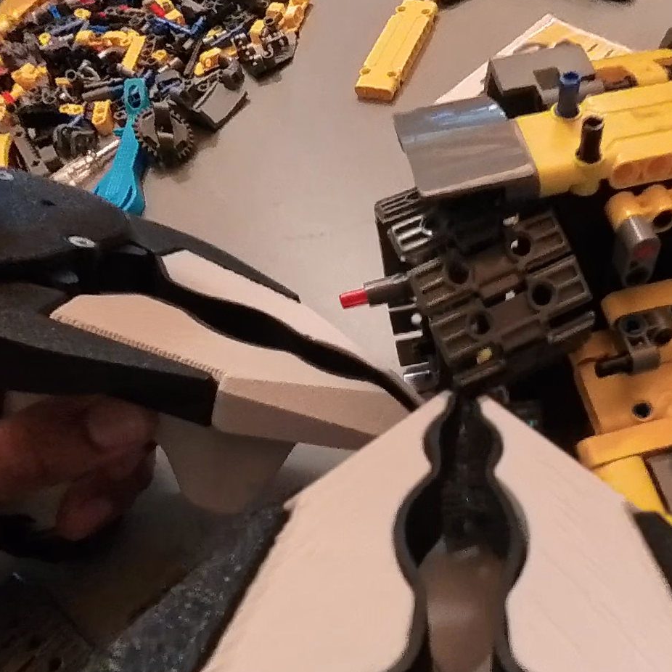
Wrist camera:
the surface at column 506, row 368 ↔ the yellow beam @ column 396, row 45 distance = 31 centimetres
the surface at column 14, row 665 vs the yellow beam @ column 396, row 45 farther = the yellow beam @ column 396, row 45
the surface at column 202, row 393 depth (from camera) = 15 centimetres
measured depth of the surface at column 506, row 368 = 13 centimetres
